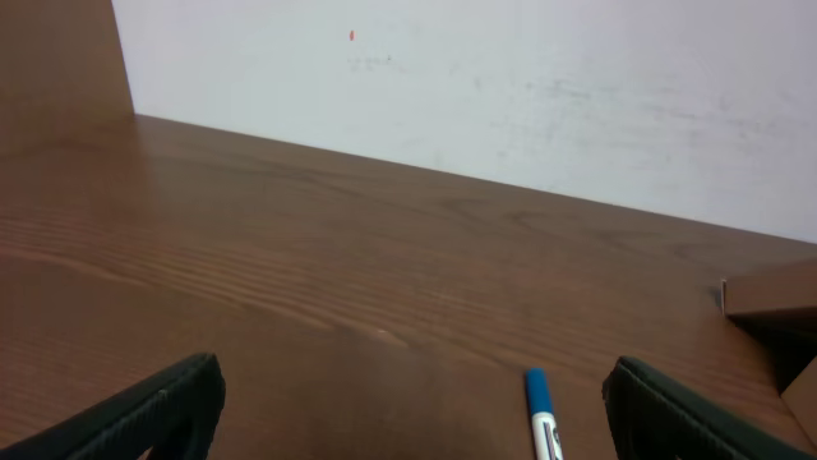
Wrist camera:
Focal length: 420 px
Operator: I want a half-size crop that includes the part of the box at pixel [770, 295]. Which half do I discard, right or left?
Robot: left
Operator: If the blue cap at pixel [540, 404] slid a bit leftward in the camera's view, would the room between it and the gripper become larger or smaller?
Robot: smaller
